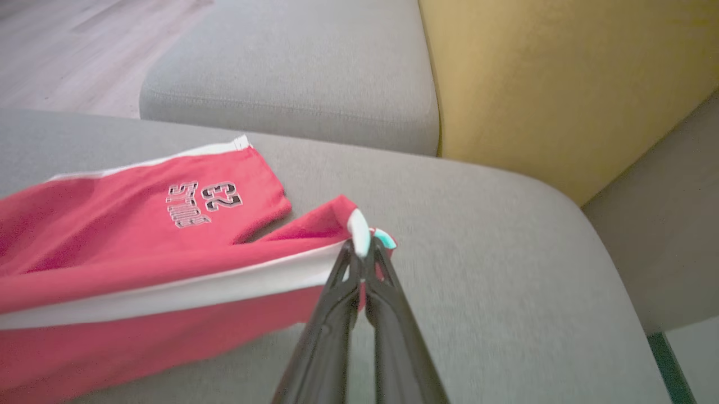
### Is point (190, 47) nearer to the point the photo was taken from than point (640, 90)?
No

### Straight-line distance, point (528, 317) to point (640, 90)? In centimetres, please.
Around 33.4 centimetres

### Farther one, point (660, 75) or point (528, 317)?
Point (660, 75)

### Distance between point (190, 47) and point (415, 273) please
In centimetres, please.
Around 63.6 centimetres

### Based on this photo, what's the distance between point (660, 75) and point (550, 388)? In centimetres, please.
Around 39.4 centimetres

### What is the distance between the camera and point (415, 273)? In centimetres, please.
Around 26.8 centimetres

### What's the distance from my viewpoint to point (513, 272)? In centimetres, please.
Around 28.8 centimetres

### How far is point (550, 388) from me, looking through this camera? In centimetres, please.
Around 22.4 centimetres

